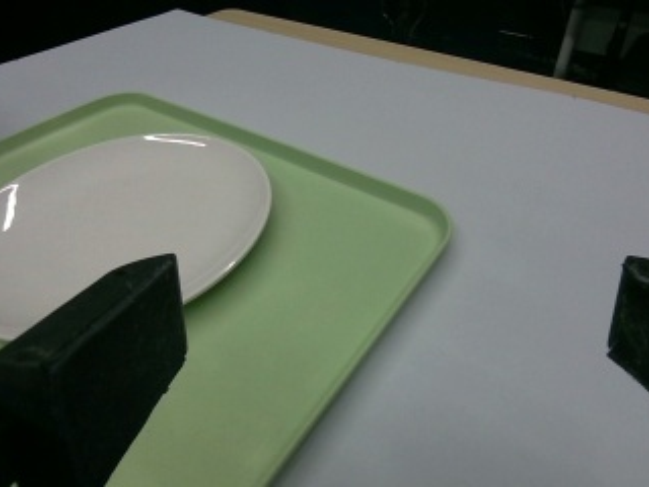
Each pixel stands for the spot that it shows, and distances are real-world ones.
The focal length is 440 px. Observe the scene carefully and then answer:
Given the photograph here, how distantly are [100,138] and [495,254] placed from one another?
357mm

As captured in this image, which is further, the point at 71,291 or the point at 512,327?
the point at 71,291

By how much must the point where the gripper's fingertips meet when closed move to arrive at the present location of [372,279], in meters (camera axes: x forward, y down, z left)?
(0.151, 0.013, -0.011)

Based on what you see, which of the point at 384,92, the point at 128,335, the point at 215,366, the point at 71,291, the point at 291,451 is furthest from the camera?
the point at 384,92

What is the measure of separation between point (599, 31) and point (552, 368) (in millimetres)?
1662

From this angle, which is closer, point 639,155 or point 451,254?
point 451,254

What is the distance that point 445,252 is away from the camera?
28.0 centimetres

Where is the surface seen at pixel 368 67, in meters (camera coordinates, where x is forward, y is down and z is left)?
(0.499, -0.200, -0.050)

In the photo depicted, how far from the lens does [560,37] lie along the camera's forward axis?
1739mm

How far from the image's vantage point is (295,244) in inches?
11.42

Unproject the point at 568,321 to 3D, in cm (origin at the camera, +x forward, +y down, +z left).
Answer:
(23.5, 4.4, -13.6)

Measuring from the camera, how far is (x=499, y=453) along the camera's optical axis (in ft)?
0.619

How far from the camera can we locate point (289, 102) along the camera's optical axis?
1.466 ft

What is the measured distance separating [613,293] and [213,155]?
0.294 meters

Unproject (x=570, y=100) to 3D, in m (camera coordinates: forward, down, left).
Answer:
(0.416, -0.141, -0.244)

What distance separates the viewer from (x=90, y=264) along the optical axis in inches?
11.48

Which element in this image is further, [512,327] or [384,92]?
[384,92]

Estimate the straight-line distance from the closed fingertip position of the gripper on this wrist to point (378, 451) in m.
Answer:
0.119

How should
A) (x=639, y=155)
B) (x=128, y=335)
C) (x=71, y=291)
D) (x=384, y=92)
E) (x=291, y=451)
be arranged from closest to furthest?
(x=128, y=335) → (x=291, y=451) → (x=71, y=291) → (x=639, y=155) → (x=384, y=92)

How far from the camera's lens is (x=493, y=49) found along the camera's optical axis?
6.485 ft

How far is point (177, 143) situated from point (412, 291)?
0.233 meters

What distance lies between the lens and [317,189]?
33.0 cm

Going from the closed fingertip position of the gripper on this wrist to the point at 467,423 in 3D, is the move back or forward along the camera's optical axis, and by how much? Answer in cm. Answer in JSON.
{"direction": "forward", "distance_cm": 8.9}

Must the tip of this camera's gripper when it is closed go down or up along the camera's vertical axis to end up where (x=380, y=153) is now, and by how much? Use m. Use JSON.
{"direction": "up", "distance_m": 0.085}

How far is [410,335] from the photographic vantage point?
0.237 meters

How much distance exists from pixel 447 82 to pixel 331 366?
0.358 m

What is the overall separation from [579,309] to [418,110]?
250mm
